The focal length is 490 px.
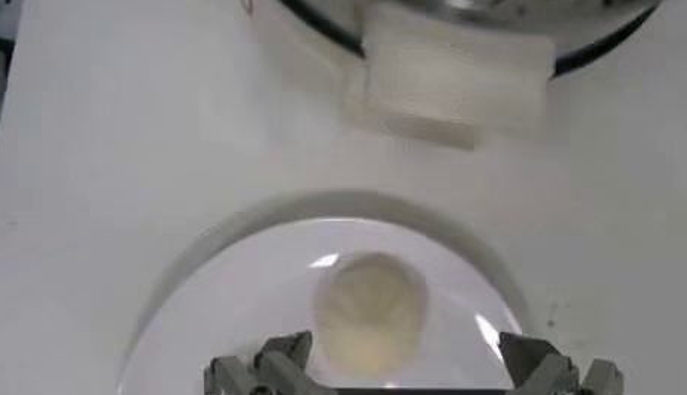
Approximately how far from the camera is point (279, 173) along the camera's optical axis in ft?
1.23

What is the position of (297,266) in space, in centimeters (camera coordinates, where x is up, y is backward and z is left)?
(-4.9, -35.2, 3.2)

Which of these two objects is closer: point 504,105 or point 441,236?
point 504,105

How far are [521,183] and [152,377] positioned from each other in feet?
1.00

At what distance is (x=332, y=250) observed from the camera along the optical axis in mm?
352

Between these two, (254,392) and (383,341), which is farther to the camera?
(383,341)

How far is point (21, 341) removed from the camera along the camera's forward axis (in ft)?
1.15

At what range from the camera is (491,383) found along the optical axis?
35.0cm

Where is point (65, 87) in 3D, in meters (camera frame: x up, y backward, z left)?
(0.079, -0.379, 0.202)

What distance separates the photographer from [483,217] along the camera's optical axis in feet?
1.24

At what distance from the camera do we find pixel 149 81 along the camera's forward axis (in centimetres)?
38.1

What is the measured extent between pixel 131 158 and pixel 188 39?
99 mm

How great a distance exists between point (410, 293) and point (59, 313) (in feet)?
0.81

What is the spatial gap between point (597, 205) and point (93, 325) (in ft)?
1.29

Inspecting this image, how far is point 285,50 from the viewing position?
1.272ft

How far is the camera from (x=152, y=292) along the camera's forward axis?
35.9cm

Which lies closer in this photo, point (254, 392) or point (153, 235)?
point (254, 392)

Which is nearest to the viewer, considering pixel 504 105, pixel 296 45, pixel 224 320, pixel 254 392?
pixel 254 392

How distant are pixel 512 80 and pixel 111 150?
0.28m

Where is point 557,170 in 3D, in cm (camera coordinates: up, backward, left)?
(2.2, -38.6, -17.3)

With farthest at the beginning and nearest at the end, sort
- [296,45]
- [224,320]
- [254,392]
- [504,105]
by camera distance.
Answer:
[296,45], [224,320], [504,105], [254,392]

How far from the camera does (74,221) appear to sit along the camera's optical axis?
36.4 cm

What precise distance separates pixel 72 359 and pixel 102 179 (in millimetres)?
128
